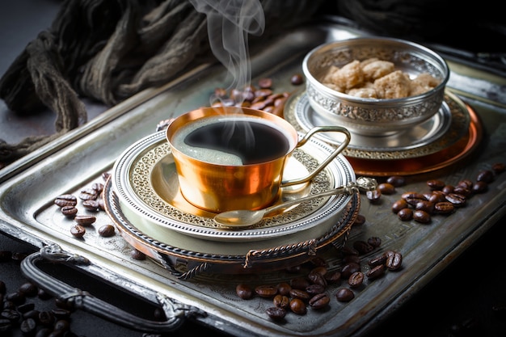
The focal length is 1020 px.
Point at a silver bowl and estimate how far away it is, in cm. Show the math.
Location: (375, 107)
Endpoints: (305, 81), (444, 87)
Size in pixels = √((444 − 305)² + (87 − 81)²) = 139 px
Actual size ≈ 10.5 cm
Depth = focal length × actual size ÷ size in pixels = 1020 × 10.5 ÷ 139 = 77.1 cm
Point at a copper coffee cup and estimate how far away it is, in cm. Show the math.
Location: (237, 174)
Endpoints: (175, 162), (348, 142)
Size in pixels = √((348 − 175)² + (162 − 142)²) = 174 px
Actual size ≈ 10.8 cm
Depth = focal length × actual size ÷ size in pixels = 1020 × 10.8 ÷ 174 = 63.3 cm
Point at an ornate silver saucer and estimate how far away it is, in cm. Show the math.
Location: (179, 216)
Endpoints: (114, 189), (349, 199)
Size in pixels = √((349 − 114)² + (199 − 189)²) = 235 px
Actual size ≈ 14.8 cm
Depth = focal length × actual size ÷ size in pixels = 1020 × 14.8 ÷ 235 = 64.2 cm
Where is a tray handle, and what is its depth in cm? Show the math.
Location: (97, 304)
Endpoints: (21, 263), (205, 315)
Size in pixels = √((205 − 21)² + (315 − 263)²) = 191 px
Actual size ≈ 11.1 cm
Depth = focal length × actual size ÷ size in pixels = 1020 × 11.1 ÷ 191 = 59.3 cm
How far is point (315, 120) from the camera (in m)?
0.810
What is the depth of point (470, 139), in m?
0.791
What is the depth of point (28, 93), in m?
0.860
